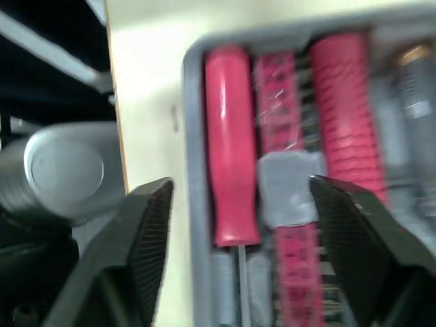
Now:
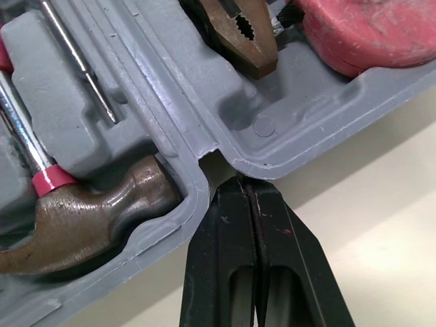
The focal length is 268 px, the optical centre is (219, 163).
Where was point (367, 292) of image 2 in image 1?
out of view
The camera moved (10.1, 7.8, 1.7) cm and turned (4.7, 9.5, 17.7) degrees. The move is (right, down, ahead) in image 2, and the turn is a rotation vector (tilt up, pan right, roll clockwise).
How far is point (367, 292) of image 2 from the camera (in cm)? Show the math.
In image 1: out of view, so can't triangulate
Depth by eye ≈ 10.4 cm
